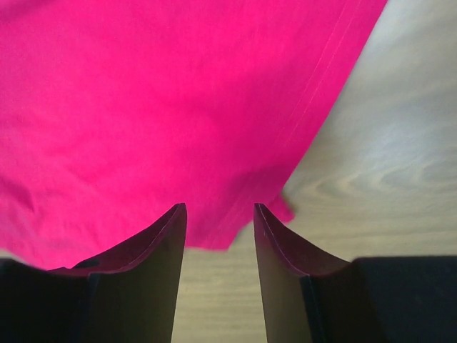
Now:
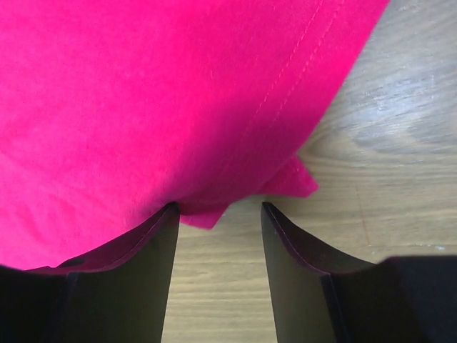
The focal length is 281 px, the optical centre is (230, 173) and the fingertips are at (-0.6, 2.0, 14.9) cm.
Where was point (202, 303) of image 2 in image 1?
[212, 307]
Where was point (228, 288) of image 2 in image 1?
[232, 294]
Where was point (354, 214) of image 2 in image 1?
[320, 237]
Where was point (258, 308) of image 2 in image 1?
[254, 312]
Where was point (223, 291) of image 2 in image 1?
[228, 296]
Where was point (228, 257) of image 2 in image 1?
[234, 269]
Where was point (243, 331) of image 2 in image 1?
[242, 334]
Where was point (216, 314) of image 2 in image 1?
[222, 317]
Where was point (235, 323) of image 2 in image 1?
[236, 325]
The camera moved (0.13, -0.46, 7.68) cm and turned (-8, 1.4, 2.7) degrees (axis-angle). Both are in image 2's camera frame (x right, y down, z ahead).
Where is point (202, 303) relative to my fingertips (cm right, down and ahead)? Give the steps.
In image 1: (212, 307)
Lens distortion: small
Corrected for the turn = (212, 307) rotated by (8, -1.4, -2.7) degrees = (211, 263)
Parallax in y = 263 − 303 = -40 px
Pixels from centre = 263 − 173 = 90 px
Depth = (focal length × move down − pixels from centre × move ahead) / parallax = (281 × (-0.46) − 90 × 7.68) / (-40) = (-129.26 − 691.2) / (-40) = -820.46 / (-40) = 20.5 cm
Right of the camera = (x − centre x) × depth / focal length = (202 − 230) × 20.5 / 281 = -2.0 cm
Down from the camera = (y − centre y) × depth / focal length = (303 − 173) × 20.5 / 281 = 9.5 cm
Offset = (right, down, depth) − fingertips = (-2.0, 9.5, 20.5) − (-0.6, 2.0, 14.9) = (-1.4, 7.5, 5.6) cm
Between the fingers? no
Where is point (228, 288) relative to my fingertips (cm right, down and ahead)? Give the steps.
In image 1: (232, 294)
Lens distortion: small
Corrected for the turn = (232, 294) rotated by (8, -1.4, -2.7) degrees = (230, 250)
Parallax in y = 250 − 288 = -38 px
Pixels from centre = 250 − 173 = 77 px
Depth = (focal length × move down − pixels from centre × move ahead) / parallax = (281 × (-0.46) − 77 × 7.68) / (-38) = (-129.26 − 591.36) / (-38) = -720.62 / (-38) = 19.0 cm
Right of the camera = (x − centre x) × depth / focal length = (228 − 230) × 19.0 / 281 = -0.1 cm
Down from the camera = (y − centre y) × depth / focal length = (288 − 173) × 19.0 / 281 = 7.8 cm
Offset = (right, down, depth) − fingertips = (-0.1, 7.8, 19.0) − (-0.6, 2.0, 14.9) = (0.5, 5.8, 4.1) cm
Between the fingers? no
